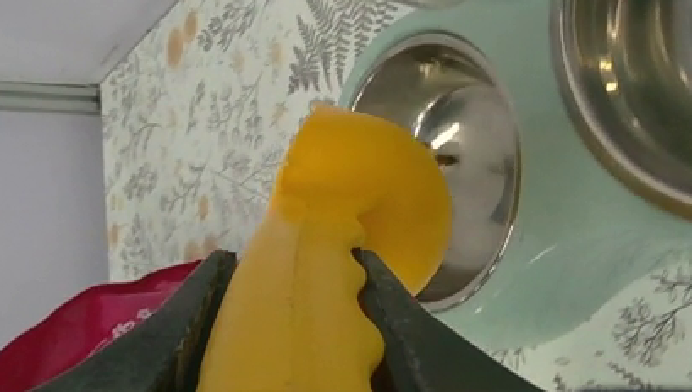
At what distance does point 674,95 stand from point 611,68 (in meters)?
0.021

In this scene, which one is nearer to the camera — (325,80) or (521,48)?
(521,48)

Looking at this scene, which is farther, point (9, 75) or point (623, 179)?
point (9, 75)

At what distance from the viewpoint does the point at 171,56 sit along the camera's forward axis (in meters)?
0.681

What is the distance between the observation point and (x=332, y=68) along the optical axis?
461mm

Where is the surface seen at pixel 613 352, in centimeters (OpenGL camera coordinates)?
(10.5, -6.2, -29.9)

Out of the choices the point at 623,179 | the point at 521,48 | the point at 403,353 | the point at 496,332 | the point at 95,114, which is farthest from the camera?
the point at 95,114

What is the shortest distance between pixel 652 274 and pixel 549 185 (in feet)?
0.204

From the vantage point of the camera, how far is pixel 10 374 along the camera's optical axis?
1.462 feet

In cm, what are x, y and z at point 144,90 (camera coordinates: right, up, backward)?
(-20.8, 10.9, -73.8)

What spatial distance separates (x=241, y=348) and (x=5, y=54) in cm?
80.2

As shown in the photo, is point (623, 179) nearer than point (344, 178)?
No

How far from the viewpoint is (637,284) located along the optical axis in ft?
0.946

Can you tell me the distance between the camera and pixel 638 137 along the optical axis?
235mm

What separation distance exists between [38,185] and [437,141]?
2.289 feet

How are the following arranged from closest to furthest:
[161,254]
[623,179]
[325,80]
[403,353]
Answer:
[403,353], [623,179], [325,80], [161,254]

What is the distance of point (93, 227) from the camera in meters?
0.925

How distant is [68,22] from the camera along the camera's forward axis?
724 mm

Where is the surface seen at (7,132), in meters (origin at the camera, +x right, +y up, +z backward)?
(-0.423, 0.079, -0.884)

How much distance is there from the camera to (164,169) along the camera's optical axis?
0.696 meters

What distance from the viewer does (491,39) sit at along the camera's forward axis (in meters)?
0.280

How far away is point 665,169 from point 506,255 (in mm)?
70

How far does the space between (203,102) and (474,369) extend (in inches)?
22.04
